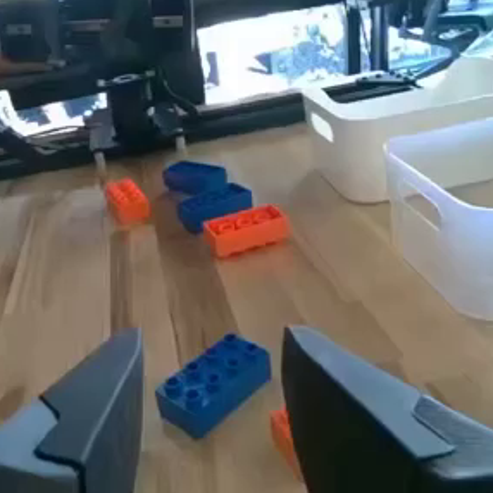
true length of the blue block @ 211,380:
2.7 inches
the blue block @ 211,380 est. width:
1.4 inches
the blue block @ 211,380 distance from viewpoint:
12.3 inches
